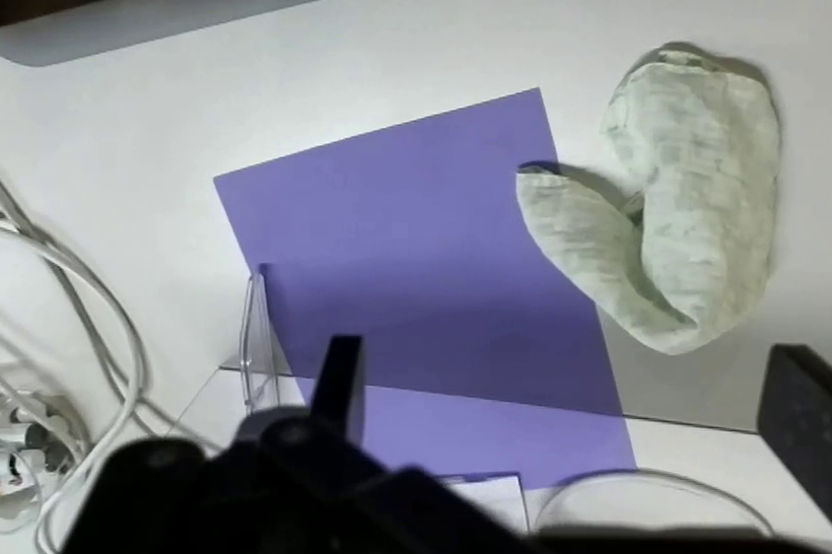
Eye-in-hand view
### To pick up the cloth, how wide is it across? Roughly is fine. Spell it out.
One hundred sixty-six millimetres

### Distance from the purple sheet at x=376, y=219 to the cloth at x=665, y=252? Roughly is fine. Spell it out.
Two hundred eighteen millimetres

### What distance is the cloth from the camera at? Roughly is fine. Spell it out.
Four hundred fifty-one millimetres

